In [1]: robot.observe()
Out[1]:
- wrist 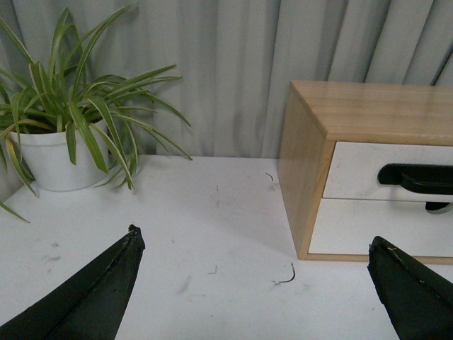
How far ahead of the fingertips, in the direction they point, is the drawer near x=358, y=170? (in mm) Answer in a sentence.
Depth-wise, along the approach, the drawer near x=358, y=170 lies in front of the fingers by 223mm.
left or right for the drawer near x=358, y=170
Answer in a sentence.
Compared with the jaws, the drawer near x=358, y=170 is off to the right.
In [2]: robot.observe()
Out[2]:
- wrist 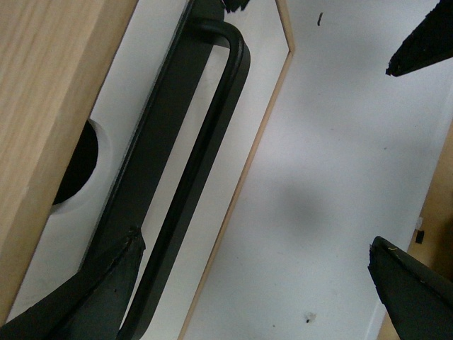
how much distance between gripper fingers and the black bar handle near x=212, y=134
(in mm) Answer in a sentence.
The gap from the gripper tips to the black bar handle near x=212, y=134 is around 49mm.
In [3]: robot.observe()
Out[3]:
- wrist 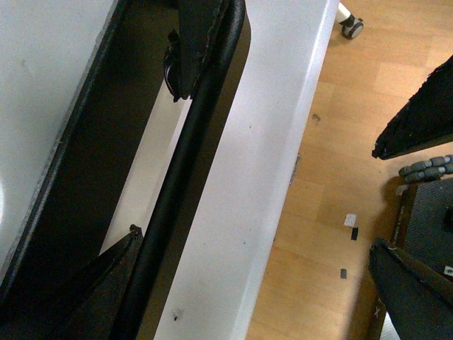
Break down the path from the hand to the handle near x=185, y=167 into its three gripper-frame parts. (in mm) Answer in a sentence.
From the current fingertip position, the handle near x=185, y=167 is reached by moving 21mm to the left, 31mm up and 6mm back.
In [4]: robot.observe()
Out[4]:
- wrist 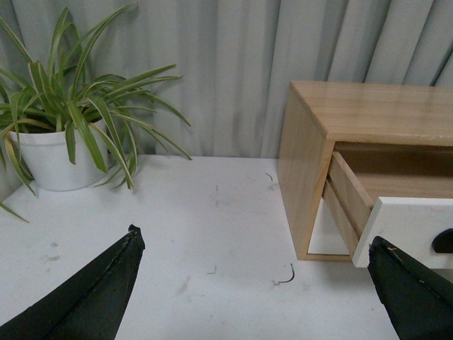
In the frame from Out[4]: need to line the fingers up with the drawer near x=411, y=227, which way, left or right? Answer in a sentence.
Relative to the end effector, the drawer near x=411, y=227 falls on the right.
